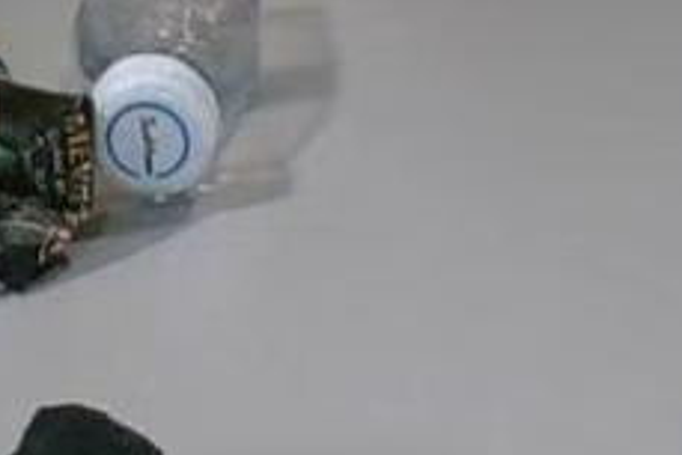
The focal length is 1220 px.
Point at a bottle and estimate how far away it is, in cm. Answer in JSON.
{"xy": [171, 10], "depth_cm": 32.3}
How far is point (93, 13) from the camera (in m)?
0.331
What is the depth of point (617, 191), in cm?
28.9
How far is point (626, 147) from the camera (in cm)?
31.0
